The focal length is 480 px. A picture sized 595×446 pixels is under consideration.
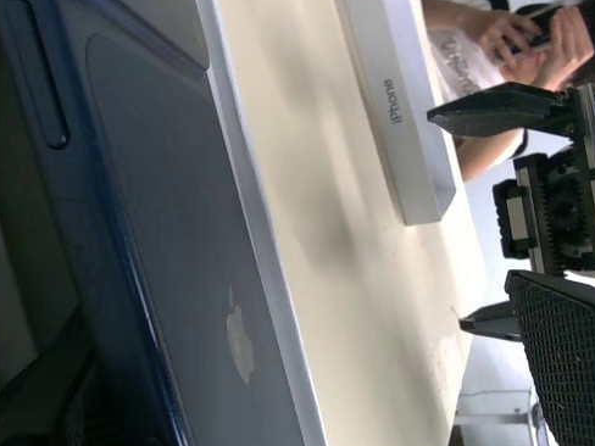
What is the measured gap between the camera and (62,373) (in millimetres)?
63

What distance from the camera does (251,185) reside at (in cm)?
17.4

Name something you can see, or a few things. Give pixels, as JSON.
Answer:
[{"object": "person", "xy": [520, 35]}]

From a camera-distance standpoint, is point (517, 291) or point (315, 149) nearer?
point (517, 291)

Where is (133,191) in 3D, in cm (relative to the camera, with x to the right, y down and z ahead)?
(-2.2, -0.4, 6.5)

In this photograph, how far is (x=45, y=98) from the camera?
0.194 ft

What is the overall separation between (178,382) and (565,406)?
0.064 meters

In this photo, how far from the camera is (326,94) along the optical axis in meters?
0.270

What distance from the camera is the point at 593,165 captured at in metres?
0.195

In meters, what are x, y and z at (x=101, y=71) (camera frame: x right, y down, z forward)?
(-0.027, -0.021, 0.066)

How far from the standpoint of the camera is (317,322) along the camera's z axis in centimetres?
20.6

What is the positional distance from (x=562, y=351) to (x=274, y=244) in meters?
0.114

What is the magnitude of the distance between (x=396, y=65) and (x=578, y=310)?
286mm

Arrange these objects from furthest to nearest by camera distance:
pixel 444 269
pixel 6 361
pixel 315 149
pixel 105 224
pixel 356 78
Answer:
1. pixel 444 269
2. pixel 356 78
3. pixel 315 149
4. pixel 6 361
5. pixel 105 224

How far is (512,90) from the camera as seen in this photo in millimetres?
187

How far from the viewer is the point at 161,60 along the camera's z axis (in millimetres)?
92

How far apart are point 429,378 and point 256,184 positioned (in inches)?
8.83

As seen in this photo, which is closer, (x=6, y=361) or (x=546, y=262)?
(x=6, y=361)
